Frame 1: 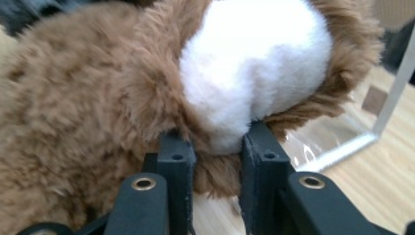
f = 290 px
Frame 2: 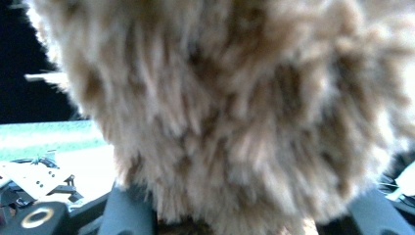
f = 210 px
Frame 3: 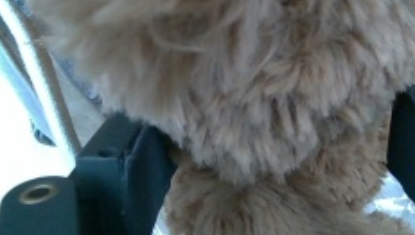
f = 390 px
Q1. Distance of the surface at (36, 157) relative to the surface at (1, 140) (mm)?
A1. 31

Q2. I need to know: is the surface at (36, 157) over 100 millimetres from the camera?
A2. yes

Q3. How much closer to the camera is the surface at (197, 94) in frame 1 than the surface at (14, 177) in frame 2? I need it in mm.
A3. 226

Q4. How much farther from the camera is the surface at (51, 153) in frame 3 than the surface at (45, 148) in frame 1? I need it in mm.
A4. 174

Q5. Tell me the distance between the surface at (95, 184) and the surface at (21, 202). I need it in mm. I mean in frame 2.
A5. 164

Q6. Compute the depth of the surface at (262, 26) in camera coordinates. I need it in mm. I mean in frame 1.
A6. 88

